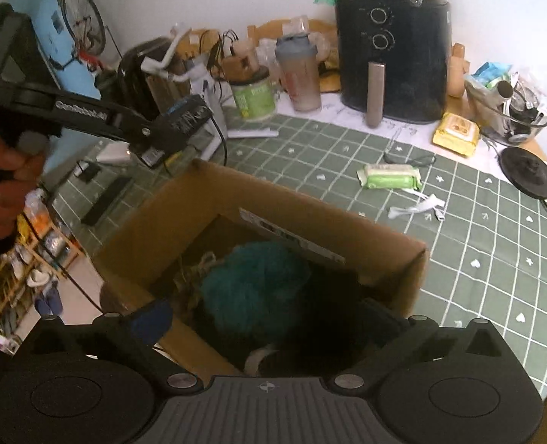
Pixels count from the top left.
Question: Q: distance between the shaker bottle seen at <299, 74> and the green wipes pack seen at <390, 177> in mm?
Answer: 305 millimetres

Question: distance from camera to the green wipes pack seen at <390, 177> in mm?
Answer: 432 millimetres

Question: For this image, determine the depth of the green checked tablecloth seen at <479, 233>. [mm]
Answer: 356 millimetres

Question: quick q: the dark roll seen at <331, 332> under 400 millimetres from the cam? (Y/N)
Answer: Y

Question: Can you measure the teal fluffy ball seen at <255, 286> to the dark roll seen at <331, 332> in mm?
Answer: 84 millimetres

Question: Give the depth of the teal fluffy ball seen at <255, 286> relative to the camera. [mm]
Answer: 266 millimetres

